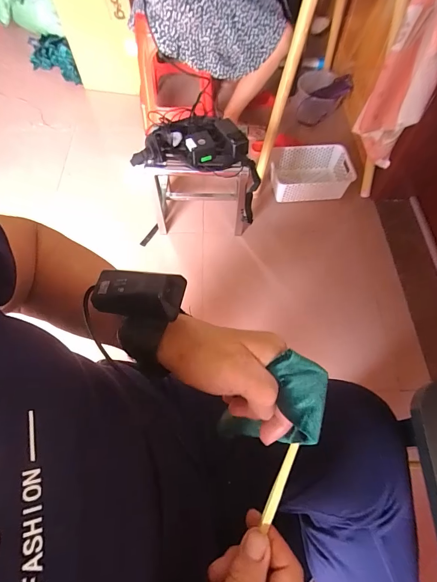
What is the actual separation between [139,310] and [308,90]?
1741mm

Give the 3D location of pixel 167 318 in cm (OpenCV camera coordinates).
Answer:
(-3.5, 1.9, 22.6)

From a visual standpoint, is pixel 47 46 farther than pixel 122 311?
Yes

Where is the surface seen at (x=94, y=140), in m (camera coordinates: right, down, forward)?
(-0.658, -0.798, 1.725)

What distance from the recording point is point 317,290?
1.390 metres

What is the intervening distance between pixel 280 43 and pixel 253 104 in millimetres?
421

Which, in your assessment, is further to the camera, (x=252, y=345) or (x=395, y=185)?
(x=395, y=185)

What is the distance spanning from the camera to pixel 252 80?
1285mm

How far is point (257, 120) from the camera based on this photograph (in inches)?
64.75

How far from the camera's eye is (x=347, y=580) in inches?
13.56

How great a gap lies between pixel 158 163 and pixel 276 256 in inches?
26.02

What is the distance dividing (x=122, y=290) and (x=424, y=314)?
4.670 ft

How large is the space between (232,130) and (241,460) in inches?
36.02

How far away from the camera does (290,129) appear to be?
1548 millimetres

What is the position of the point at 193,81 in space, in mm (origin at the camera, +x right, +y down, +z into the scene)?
(-132, -1122, 1747)

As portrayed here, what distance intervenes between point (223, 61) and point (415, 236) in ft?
3.322

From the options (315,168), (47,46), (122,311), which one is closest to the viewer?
(122,311)

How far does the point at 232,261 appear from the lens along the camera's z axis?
1.289m

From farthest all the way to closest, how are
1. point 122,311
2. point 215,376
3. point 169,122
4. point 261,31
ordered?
point 261,31 > point 169,122 > point 122,311 > point 215,376

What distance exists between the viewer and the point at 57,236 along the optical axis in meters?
0.332

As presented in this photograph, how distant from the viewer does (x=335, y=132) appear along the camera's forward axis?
1575mm

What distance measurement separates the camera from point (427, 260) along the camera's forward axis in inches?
50.55

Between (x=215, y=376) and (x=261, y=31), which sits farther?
(x=261, y=31)
